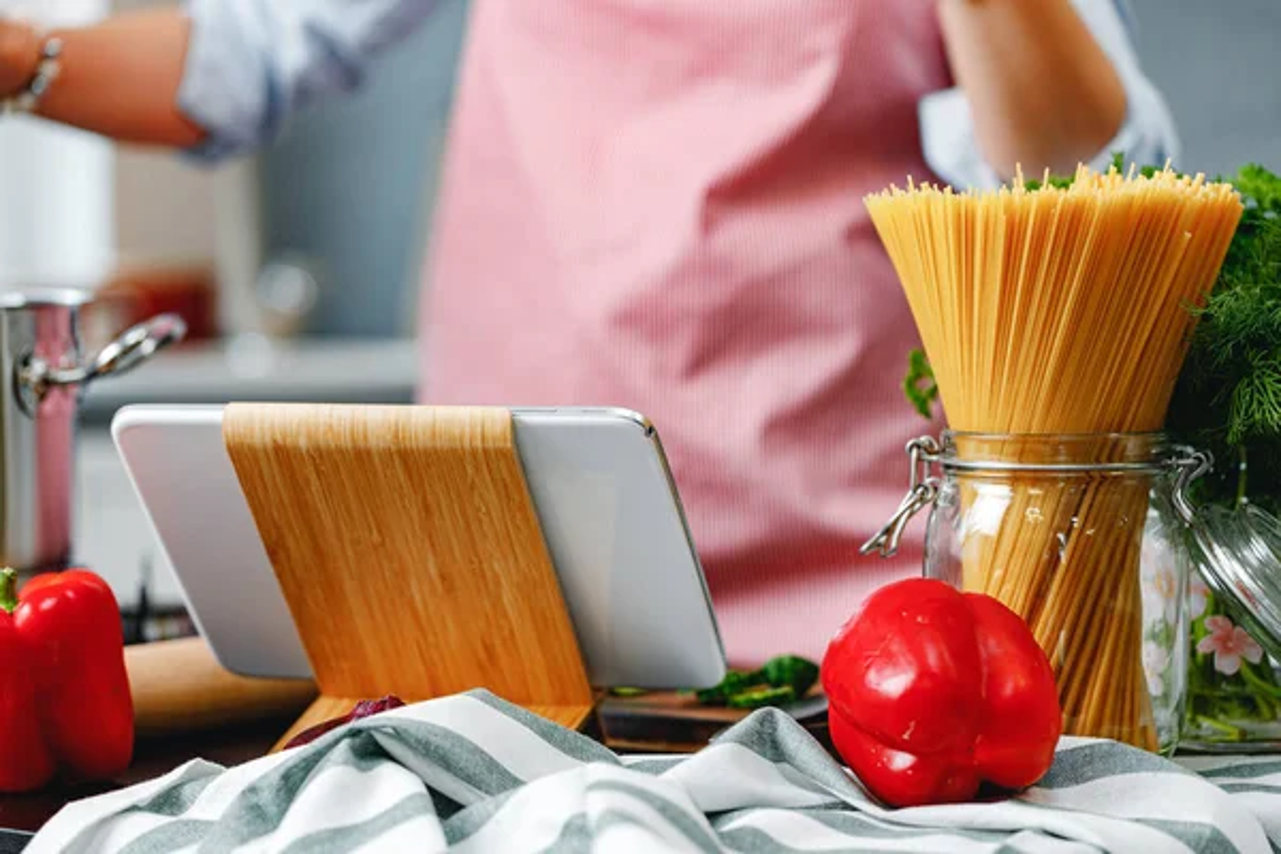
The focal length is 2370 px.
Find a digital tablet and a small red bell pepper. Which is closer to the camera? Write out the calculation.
Digital tablet: at (573, 513), depth ≈ 102.1 cm
Small red bell pepper: at (940, 694), depth ≈ 91.8 cm
Depths: 91.8 < 102.1
Answer: small red bell pepper
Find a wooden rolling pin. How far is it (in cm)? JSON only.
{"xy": [203, 690], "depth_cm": 112.3}
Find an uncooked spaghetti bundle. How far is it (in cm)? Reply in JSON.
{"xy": [1062, 372], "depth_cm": 96.8}
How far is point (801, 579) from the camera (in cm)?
134.1
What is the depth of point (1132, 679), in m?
0.98
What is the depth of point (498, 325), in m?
1.49
